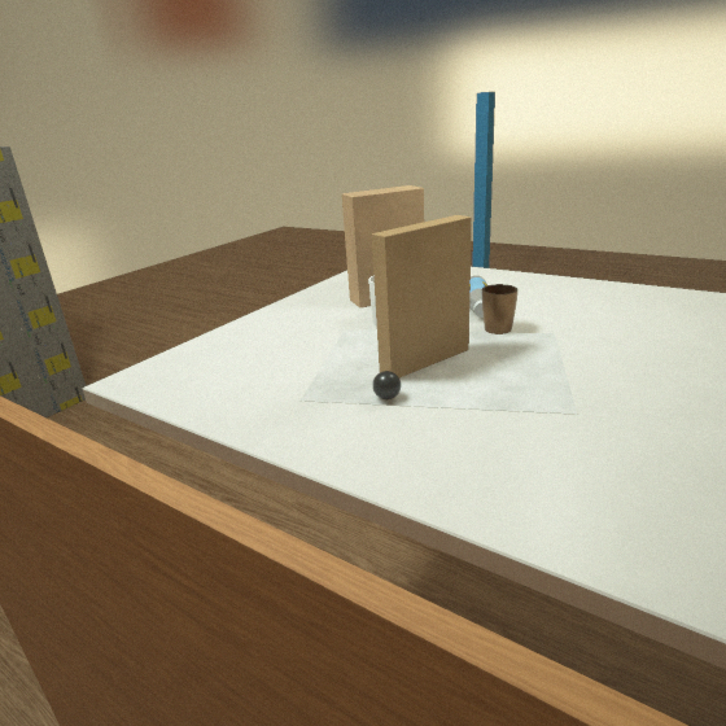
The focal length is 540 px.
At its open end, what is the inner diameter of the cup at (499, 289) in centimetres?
5
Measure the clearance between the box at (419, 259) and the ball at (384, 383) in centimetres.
3
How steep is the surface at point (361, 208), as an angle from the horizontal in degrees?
90
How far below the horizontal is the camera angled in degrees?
25
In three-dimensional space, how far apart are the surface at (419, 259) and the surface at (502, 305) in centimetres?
22
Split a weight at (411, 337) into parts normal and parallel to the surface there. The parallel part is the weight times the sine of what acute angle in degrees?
90
